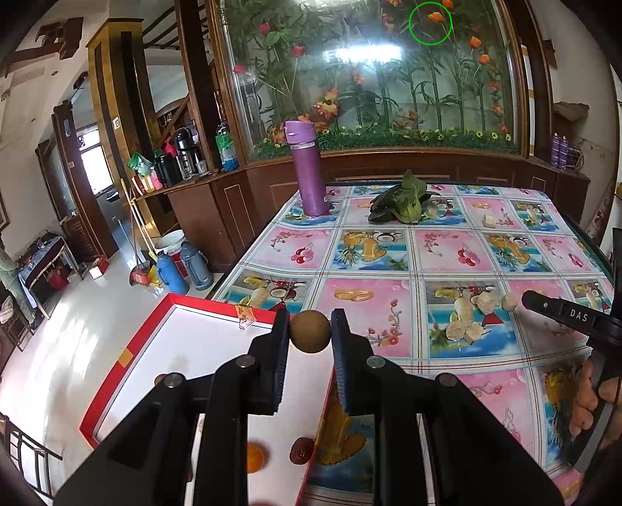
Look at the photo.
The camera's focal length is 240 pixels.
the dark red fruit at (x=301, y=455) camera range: 14.8 centimeters
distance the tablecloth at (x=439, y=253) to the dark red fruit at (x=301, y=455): 35.5 centimeters
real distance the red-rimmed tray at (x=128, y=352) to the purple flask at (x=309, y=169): 47.8 centimeters
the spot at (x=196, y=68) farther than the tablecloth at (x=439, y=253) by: 71.1 centimeters
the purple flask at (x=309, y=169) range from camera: 49.7 centimeters
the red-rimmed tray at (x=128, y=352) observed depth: 23.4 centimeters
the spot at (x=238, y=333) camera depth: 28.5 centimeters
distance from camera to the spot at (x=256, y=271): 39.6 centimeters
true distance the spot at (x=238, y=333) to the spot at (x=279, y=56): 143.7 centimeters
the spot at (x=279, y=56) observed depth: 100.4 centimeters
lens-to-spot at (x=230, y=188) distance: 141.4 centimeters
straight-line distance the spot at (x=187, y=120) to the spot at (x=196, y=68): 51.6 centimeters
